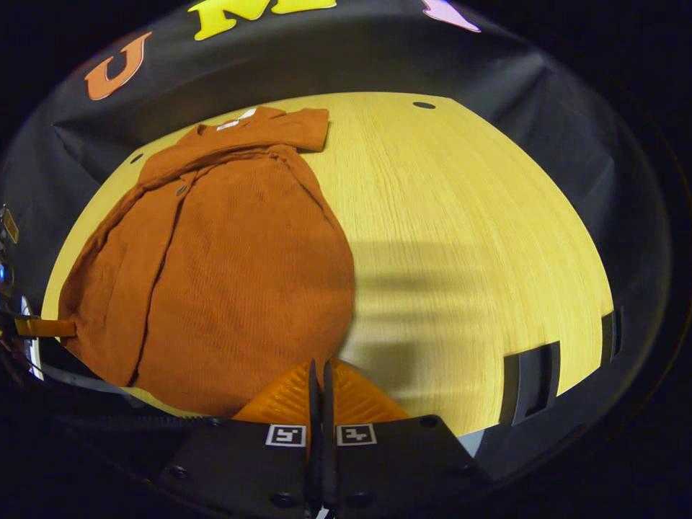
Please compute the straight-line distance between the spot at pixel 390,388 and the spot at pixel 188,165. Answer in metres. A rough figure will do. Roughly 0.41 m.
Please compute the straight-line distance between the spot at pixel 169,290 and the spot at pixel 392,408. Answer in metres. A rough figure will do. Roughly 0.21 m.
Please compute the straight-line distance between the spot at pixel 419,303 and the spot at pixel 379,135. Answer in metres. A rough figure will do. Roughly 0.31 m.
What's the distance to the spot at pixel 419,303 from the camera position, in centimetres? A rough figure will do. Roughly 17 cm.
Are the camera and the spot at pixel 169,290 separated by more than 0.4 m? No.
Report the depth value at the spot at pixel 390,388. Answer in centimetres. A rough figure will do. Roughly 14 cm.
